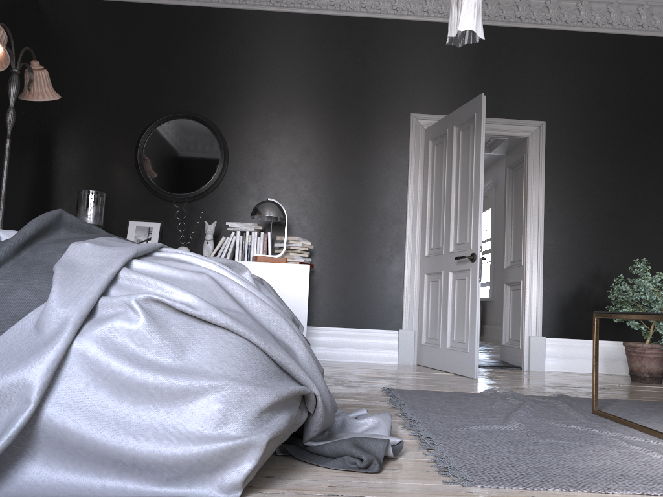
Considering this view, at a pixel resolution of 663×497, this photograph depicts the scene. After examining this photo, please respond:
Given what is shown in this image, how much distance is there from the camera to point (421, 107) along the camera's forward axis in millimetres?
5868

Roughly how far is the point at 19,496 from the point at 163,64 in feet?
17.1

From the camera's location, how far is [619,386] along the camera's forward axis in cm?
469

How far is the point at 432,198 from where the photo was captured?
5.63 m

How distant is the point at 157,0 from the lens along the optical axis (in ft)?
19.1

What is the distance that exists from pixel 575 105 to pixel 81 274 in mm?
5578

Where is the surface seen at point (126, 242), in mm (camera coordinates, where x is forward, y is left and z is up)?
(2178, 778, 67)

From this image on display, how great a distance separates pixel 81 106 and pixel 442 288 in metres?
3.98

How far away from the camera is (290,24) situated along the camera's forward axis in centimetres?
589

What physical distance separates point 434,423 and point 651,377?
3.24 m

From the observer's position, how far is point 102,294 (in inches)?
67.0

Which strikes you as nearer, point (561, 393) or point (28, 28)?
point (561, 393)

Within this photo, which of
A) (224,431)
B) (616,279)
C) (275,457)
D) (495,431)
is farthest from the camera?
(616,279)

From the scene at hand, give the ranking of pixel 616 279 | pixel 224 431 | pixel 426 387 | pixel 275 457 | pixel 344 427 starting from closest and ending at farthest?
pixel 224 431, pixel 275 457, pixel 344 427, pixel 426 387, pixel 616 279

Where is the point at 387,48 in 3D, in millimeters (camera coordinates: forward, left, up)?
(5907, -576, 2173)

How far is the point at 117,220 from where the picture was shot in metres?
5.66

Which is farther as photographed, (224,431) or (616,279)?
(616,279)

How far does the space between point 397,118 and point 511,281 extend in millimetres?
2126

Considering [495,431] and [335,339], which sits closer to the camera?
[495,431]

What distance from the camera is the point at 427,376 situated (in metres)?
4.69

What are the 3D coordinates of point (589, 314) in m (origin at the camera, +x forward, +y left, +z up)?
(5.75, -2.58, -0.54)

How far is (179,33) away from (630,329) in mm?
5451

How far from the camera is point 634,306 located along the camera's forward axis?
5774 mm
